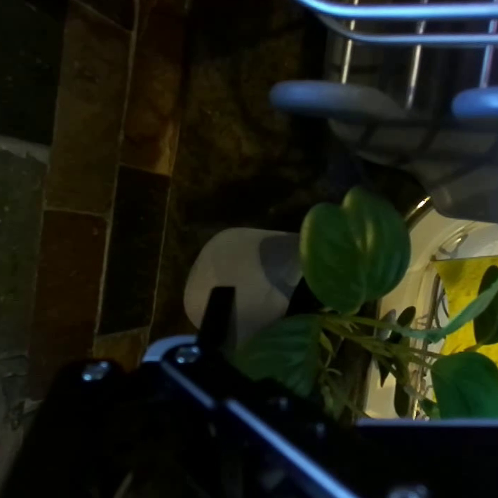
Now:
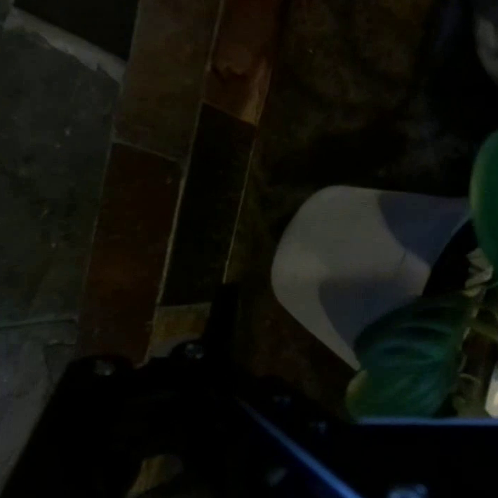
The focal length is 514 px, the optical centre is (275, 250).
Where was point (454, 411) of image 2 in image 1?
[322, 397]
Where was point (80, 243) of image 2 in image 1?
[24, 293]
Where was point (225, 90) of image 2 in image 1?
[138, 152]
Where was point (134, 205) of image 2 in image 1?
[67, 256]
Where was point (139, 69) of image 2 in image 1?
[61, 149]
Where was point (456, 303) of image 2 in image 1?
[310, 316]
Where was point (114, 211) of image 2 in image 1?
[51, 264]
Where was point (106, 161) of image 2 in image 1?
[41, 226]
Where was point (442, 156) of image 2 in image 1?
[316, 195]
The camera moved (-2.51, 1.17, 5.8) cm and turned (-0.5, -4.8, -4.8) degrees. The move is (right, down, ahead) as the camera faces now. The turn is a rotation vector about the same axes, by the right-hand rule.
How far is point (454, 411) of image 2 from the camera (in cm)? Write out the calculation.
Match in image 1: (322, 397)
Lens distortion: small
Without the rotation = (322, 397) rotated by (0.5, 4.8, 4.8) degrees = (353, 399)
Shift in x = 353 − 454 = -101 px
Pixels from centre = 353 − 275 = 78 px
Depth = (focal length × move right − pixels from centre × move ahead) ÷ shift = (514 × (-2.51) − 78 × 5.8) ÷ (-101) = (-1290.14 − 452.4) ÷ (-101) = -1742.54 ÷ (-101) = 17.3 cm
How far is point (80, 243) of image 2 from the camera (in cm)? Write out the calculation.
Match in image 1: (24, 293)
Lens distortion: small
Without the rotation = (24, 293) rotated by (0.5, 4.8, 4.8) degrees = (73, 268)
Shift in y = 268 − 243 = 25 px
Pixels from centre = 268 − 250 = 18 px
Depth = (focal length × move down − pixels from centre × move ahead) ÷ shift = (514 × 1.17 − 18 × 5.8) ÷ 25 = (601.38 − 104.4) ÷ 25 = 496.98 ÷ 25 = 19.9 cm
